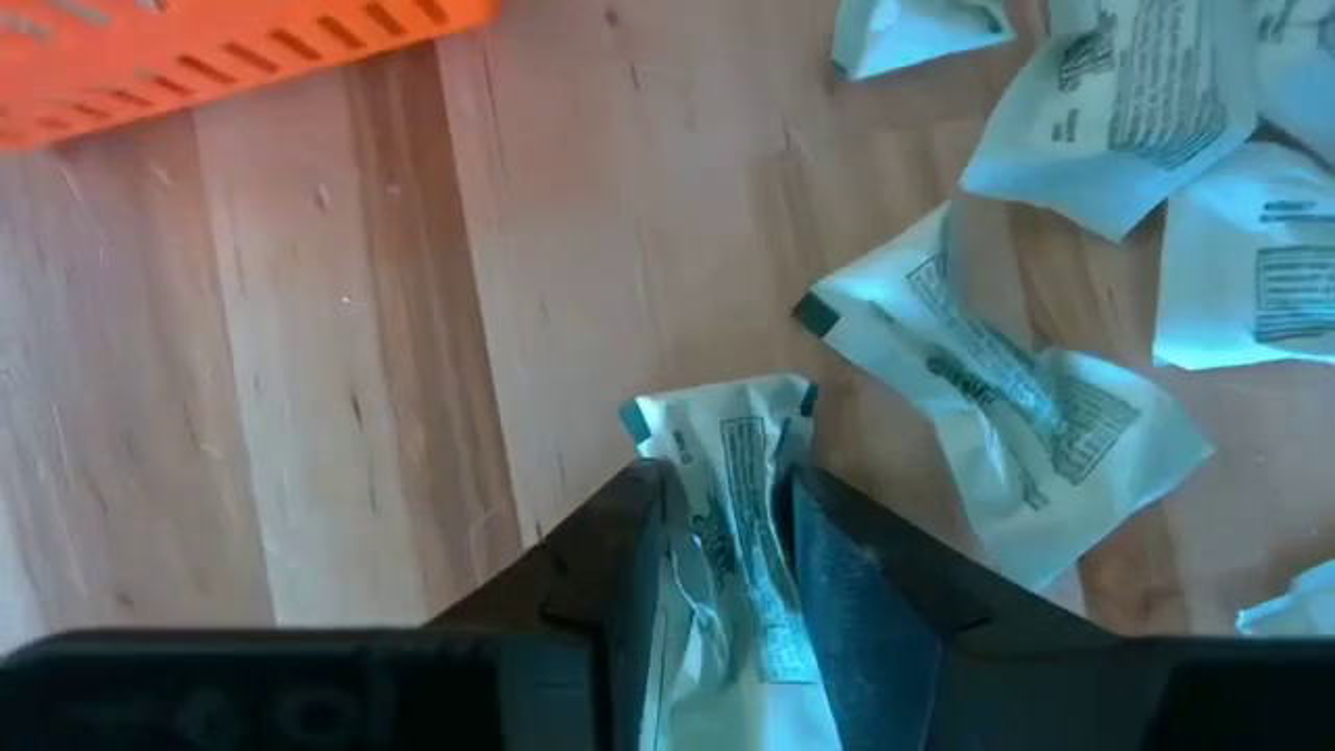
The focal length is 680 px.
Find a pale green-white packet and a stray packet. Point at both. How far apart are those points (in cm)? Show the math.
Pale green-white packet: at (1069, 439), depth ≈ 10.3 cm
Stray packet: at (1123, 111), depth ≈ 9.6 cm
Difference in the image plane ≈ 4.8 cm
Depth difference = 10.3 − 9.6 = 0.7 cm
Total distance = √(difference in the image plane² + depth difference²) = √(4.8² + 0.7²) = 4.9 cm
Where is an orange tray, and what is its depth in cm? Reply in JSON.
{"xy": [109, 61], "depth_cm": 9.5}
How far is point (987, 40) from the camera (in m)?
0.104
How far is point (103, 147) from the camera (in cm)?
11.7
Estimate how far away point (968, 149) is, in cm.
10.9
